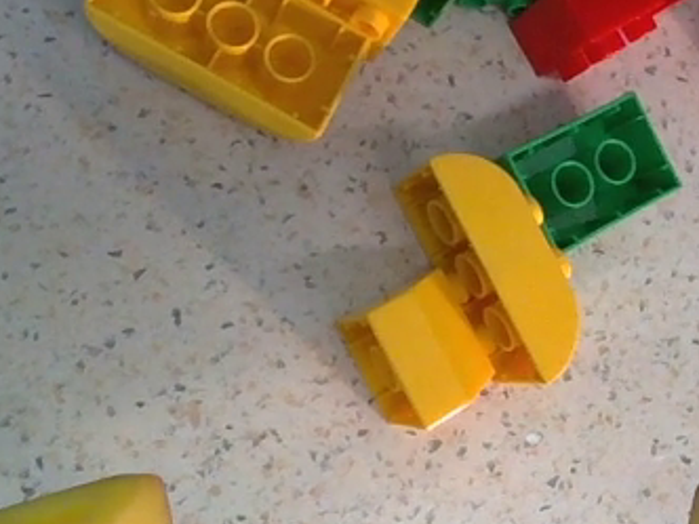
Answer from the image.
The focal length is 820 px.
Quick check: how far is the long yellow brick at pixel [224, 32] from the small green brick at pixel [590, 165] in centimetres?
10.5

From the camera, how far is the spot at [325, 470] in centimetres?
21.7

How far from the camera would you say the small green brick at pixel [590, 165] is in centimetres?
22.5

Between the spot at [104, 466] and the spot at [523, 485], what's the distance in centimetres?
11.1

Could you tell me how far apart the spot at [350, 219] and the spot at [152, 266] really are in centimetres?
5.4

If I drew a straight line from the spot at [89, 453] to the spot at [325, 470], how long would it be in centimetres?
5.8

